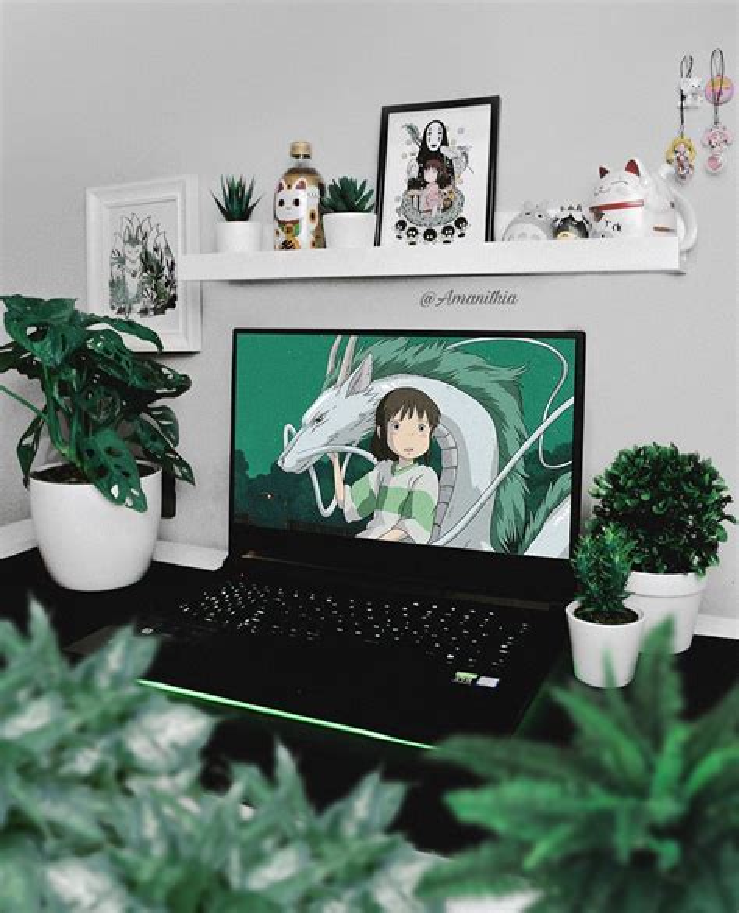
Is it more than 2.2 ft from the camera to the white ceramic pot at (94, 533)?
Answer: yes
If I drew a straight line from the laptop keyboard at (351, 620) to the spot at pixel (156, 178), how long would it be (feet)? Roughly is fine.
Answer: 2
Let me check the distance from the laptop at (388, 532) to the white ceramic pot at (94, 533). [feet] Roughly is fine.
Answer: 1
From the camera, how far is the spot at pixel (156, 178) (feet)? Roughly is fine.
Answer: 5
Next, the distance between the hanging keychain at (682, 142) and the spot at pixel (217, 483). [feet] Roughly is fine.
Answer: 2
